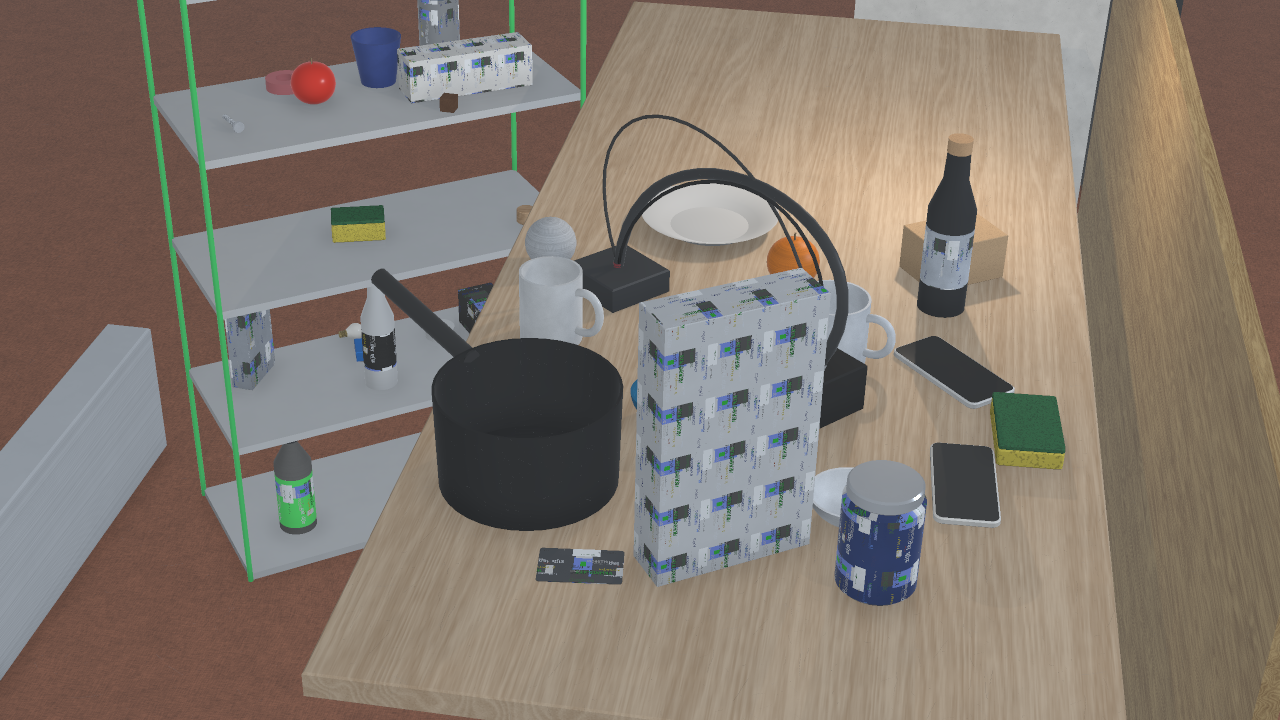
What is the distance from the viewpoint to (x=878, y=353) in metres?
2.109

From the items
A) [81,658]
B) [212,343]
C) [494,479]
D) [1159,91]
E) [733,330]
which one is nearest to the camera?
[733,330]

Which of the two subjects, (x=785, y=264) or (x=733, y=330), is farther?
(x=785, y=264)

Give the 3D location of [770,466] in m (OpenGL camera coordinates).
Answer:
(0.128, -0.104, -1.752)

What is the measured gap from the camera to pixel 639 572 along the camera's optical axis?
1.784m

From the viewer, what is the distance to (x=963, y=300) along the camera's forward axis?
2238 mm

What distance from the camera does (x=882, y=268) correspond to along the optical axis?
234.6cm

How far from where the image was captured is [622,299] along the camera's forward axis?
2.228 m

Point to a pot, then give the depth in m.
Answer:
[520, 407], 1.987 m

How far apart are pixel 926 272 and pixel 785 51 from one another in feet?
2.913

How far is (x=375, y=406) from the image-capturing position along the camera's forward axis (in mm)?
3221

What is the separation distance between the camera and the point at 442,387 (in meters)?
1.897

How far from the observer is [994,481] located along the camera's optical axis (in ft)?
6.293

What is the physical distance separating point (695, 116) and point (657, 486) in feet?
3.825

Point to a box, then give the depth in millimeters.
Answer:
(728,423), 1700 millimeters

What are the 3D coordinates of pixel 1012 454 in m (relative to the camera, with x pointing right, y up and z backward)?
(0.406, -0.103, -1.948)

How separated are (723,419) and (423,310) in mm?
432

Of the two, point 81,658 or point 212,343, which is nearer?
point 81,658

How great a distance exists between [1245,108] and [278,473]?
3245 millimetres
